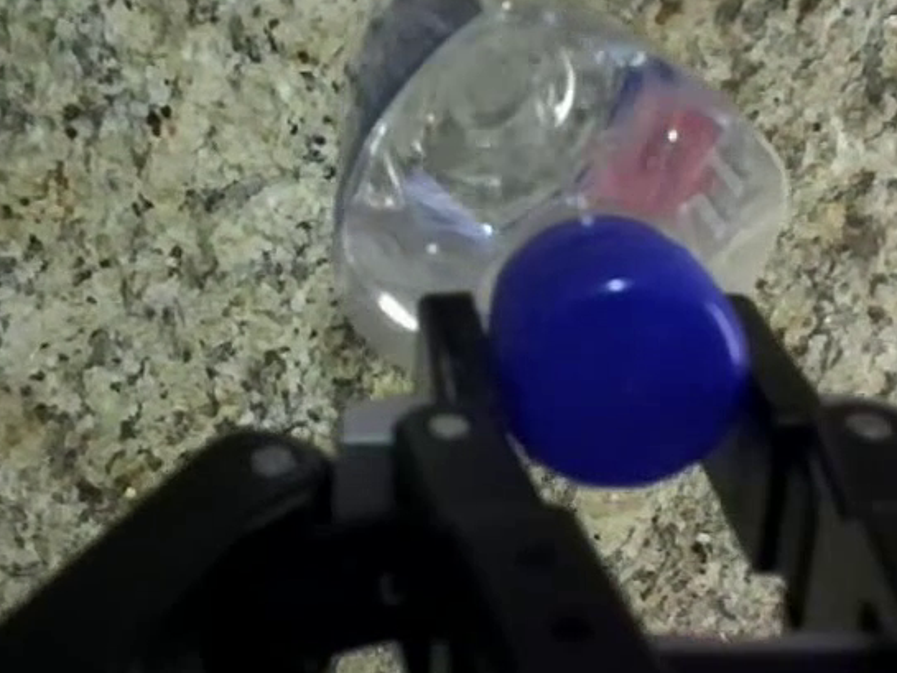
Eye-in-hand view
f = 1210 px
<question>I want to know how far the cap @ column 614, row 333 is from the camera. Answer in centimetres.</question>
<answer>About 14.5 centimetres</answer>
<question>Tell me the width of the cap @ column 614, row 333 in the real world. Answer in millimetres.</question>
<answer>About 30 millimetres</answer>
